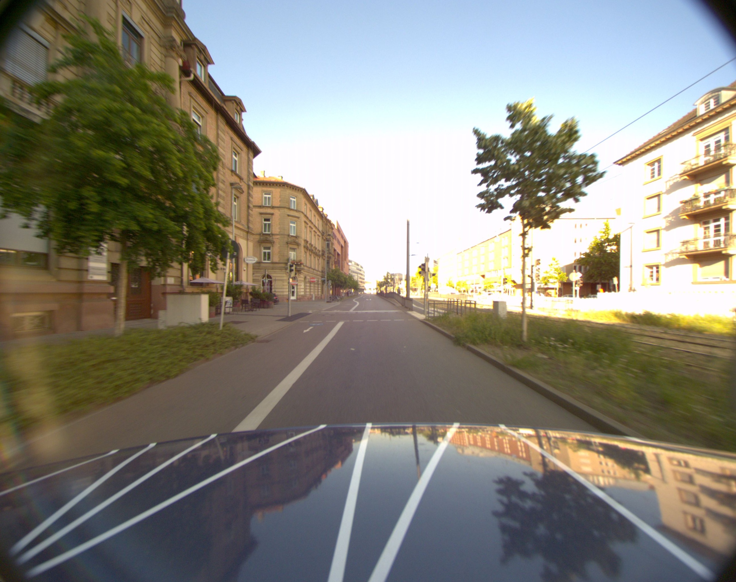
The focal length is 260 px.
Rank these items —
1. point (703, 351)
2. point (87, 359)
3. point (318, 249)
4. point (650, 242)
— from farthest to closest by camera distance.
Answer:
point (318, 249) > point (650, 242) > point (703, 351) > point (87, 359)

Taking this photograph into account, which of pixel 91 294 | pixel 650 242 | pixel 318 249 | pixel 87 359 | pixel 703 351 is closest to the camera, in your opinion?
pixel 87 359

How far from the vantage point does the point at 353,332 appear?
1051 centimetres

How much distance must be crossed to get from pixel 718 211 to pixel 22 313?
3820 centimetres

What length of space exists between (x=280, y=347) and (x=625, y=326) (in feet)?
51.7

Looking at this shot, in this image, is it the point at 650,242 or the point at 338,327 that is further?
the point at 650,242

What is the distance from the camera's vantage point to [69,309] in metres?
8.67

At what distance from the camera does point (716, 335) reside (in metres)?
9.33

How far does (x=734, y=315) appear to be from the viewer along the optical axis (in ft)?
33.3

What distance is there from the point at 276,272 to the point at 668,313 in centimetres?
3503

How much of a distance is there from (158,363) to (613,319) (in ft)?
61.7

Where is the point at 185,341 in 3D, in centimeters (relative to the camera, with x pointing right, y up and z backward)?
(-450, -117, -634)

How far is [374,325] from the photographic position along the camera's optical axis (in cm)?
1218

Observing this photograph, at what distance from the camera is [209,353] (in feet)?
21.1

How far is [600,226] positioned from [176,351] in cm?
6752

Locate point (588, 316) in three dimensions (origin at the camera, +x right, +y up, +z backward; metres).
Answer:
(12.60, -1.28, -14.87)

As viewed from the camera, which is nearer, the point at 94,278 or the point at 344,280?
the point at 94,278

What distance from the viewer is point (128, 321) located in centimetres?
1137

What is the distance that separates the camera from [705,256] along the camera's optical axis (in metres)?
19.8

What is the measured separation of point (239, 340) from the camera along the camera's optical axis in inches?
312

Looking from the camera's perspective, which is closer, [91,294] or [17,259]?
[17,259]

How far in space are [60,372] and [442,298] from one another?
45.5m

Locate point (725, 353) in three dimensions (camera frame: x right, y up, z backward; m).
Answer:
(9.83, -1.64, -7.14)
